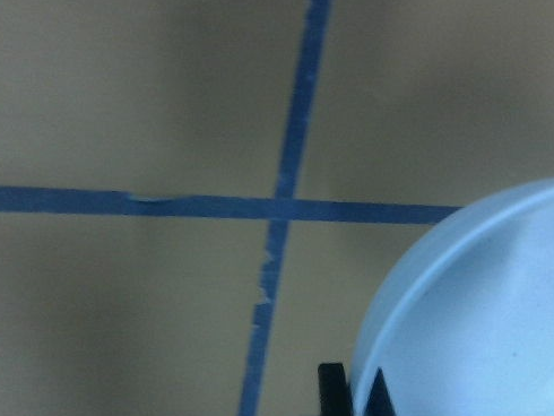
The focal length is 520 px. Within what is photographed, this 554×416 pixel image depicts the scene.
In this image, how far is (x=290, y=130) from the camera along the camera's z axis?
0.23 m

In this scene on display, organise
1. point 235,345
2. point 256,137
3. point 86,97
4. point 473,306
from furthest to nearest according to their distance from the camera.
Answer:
point 235,345, point 256,137, point 86,97, point 473,306

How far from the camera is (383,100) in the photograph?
0.24 m

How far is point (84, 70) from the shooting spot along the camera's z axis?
201 mm

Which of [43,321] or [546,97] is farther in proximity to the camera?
[546,97]

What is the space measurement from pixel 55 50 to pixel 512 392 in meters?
0.21

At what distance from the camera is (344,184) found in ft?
0.82

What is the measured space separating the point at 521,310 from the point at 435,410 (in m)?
0.05

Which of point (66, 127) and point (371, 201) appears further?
point (371, 201)

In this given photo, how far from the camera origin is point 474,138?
264 mm

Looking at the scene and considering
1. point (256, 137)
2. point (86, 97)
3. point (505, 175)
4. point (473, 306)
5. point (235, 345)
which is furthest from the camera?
point (505, 175)

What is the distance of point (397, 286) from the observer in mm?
162

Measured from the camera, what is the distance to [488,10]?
0.25 m

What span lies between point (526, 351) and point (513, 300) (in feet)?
0.07

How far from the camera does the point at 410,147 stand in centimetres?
25.4

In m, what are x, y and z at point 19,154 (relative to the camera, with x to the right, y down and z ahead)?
(-0.096, -0.020, 0.202)

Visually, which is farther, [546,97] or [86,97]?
[546,97]

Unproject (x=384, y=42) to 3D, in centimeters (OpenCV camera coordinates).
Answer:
(4.8, -7.4, 23.5)

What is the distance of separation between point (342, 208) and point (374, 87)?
0.189 feet

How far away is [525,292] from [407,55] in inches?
4.73

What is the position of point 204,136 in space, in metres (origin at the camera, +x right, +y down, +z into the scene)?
(-0.030, -0.030, 0.221)

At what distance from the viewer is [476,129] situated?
0.864ft

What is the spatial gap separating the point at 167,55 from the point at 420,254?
0.12 m
